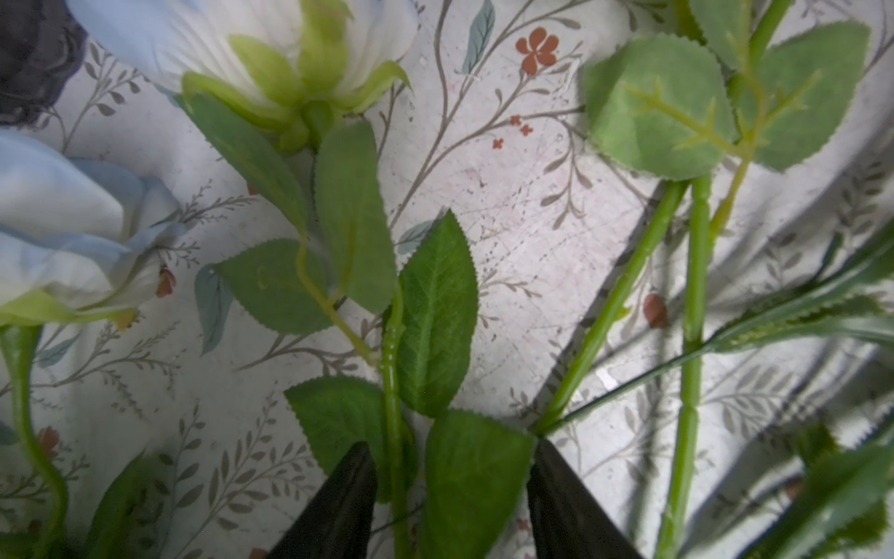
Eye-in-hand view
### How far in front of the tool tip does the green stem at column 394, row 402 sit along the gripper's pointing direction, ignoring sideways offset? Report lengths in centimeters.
1.4

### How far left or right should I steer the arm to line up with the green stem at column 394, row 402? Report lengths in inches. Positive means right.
-0.7

